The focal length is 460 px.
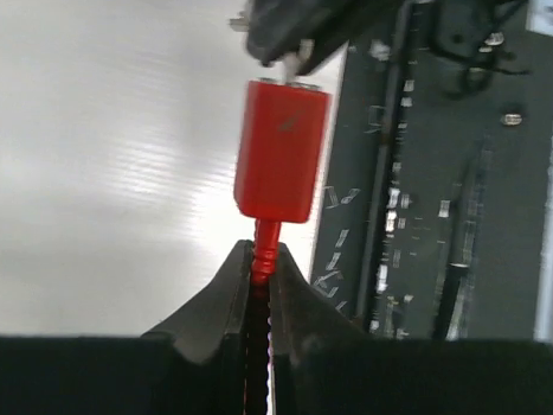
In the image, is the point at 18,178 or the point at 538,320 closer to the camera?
the point at 18,178

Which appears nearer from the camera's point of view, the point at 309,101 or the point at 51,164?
the point at 309,101

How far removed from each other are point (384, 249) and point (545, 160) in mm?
140

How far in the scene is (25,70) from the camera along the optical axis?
8.50 inches

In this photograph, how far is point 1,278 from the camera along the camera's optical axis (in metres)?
0.213

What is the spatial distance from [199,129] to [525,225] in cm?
22.8

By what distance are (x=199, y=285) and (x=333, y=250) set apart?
89 mm

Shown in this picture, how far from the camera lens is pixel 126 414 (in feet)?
0.102

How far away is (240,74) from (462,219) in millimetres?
168

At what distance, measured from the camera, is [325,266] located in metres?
0.287

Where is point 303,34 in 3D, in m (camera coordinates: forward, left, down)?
(0.110, -0.007, -0.042)

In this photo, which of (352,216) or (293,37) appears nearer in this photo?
(293,37)

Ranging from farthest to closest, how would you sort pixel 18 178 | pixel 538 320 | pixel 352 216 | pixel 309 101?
pixel 538 320 > pixel 352 216 > pixel 18 178 > pixel 309 101

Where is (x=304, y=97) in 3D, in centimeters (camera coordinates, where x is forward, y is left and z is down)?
(10.5, -0.7, -2.5)

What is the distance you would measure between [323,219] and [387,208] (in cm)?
4.0

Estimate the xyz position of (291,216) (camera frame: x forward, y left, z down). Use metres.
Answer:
(0.110, -0.004, 0.002)

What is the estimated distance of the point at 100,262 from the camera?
0.227 meters

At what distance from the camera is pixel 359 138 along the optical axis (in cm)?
29.6

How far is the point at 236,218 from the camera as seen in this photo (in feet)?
0.822

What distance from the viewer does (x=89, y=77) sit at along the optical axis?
22.5 cm

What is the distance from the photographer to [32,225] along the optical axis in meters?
0.217

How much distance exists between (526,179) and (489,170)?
0.105 feet

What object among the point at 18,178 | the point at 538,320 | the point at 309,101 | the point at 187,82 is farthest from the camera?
the point at 538,320
